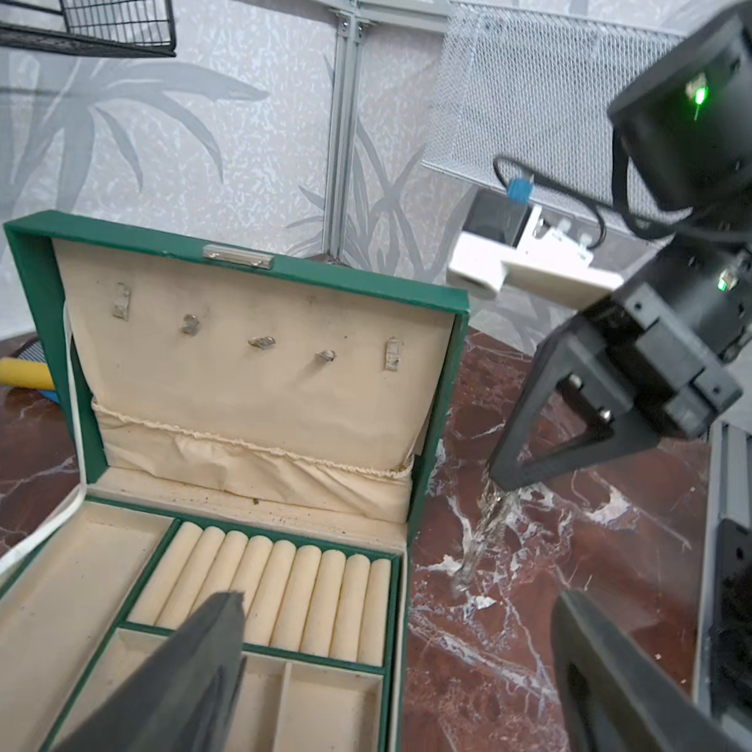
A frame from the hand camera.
**How long is the lid at [264, 374] in reality?
A. 46.2 centimetres
B. 25.6 centimetres**
B

**The lid at [264, 374] — depth?
A. 90.7 centimetres
B. 61.8 centimetres
C. 42.1 centimetres
D. 28.7 centimetres**
D

